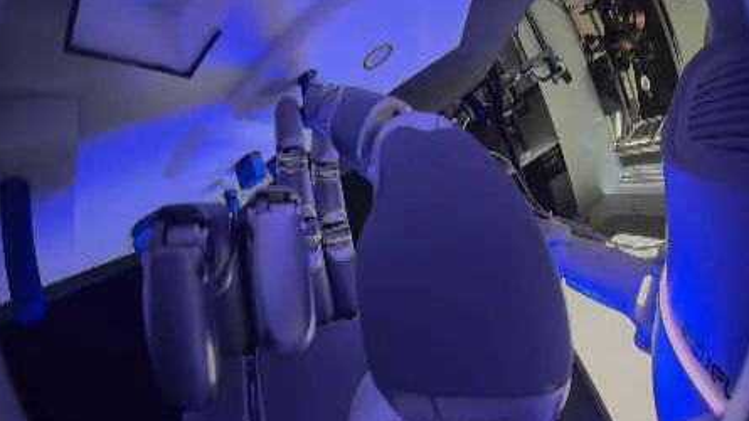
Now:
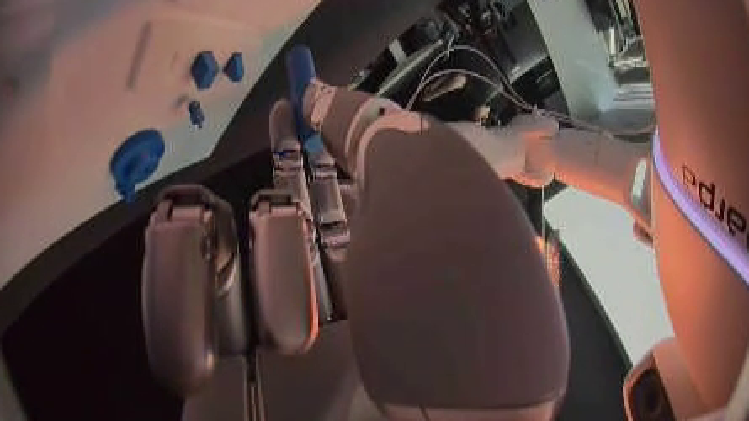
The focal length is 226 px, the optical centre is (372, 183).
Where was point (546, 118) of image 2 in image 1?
[559, 225]
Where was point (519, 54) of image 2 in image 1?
[530, 140]
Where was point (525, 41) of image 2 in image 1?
[537, 127]
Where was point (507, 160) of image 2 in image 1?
hidden
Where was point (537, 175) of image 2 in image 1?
hidden
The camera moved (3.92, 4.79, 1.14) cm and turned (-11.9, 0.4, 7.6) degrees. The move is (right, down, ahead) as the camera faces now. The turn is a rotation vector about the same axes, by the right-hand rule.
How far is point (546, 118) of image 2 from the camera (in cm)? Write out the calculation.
Same point in image 1: (559, 225)
Lens distortion: too large to triangulate
Depth ≈ 37.6 cm
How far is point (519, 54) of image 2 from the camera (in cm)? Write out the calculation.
Same point in image 1: (530, 140)
Lens distortion: too large to triangulate
Depth ≈ 118.9 cm
